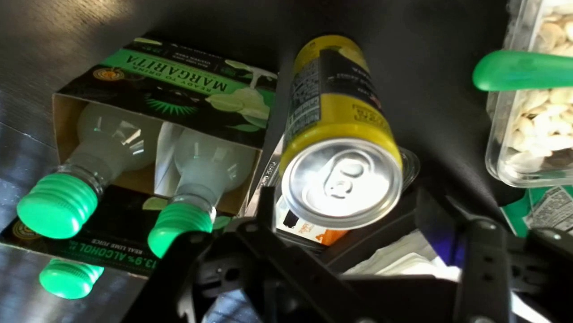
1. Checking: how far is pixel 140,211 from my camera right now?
About 19.8 cm.
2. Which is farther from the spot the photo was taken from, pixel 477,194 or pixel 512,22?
Pixel 477,194 is more distant.
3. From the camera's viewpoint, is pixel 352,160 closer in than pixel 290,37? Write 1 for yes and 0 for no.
1
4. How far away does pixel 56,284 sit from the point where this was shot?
About 17.6 cm.
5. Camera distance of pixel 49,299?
Approximately 52.7 cm.
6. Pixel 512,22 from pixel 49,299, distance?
~68.3 cm
